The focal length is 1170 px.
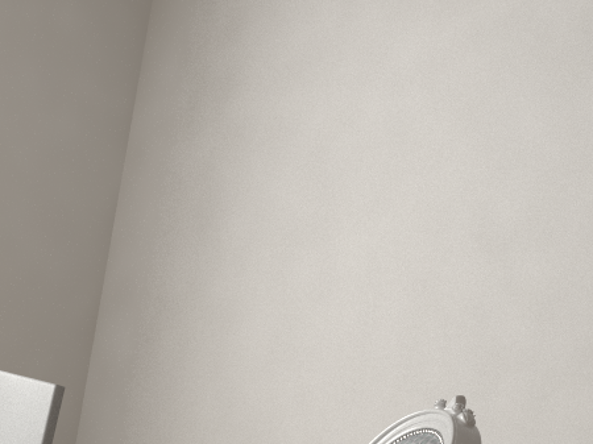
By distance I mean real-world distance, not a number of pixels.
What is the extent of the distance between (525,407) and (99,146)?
7.09 feet

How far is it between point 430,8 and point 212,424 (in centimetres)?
161

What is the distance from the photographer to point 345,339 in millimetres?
3785

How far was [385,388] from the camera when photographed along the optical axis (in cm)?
364

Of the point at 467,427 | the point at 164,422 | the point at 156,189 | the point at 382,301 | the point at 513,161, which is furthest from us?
the point at 156,189

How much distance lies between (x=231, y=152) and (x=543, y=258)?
141 centimetres

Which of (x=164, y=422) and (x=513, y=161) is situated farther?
(x=164, y=422)

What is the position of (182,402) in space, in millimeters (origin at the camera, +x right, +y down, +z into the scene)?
(-419, 665, 4268)

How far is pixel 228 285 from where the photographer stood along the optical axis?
421 cm

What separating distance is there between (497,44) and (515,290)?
2.48 ft

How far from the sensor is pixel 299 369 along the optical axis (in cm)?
390

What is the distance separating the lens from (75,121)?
4611 mm

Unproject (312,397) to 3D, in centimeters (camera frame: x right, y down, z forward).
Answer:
(5, 57, 383)

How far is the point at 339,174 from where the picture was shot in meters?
3.94

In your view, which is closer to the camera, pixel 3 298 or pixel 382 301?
pixel 382 301

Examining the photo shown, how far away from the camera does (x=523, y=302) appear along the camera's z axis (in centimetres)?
336

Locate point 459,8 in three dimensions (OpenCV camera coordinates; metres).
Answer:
(0.50, -0.66, 3.73)

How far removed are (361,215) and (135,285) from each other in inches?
45.8

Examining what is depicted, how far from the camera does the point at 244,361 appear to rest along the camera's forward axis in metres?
4.08

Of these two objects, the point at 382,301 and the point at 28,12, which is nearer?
the point at 382,301

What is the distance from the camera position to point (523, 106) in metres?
3.49

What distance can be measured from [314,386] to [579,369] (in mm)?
949

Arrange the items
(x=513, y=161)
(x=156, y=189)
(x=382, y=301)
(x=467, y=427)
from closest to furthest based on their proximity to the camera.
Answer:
(x=467, y=427)
(x=513, y=161)
(x=382, y=301)
(x=156, y=189)
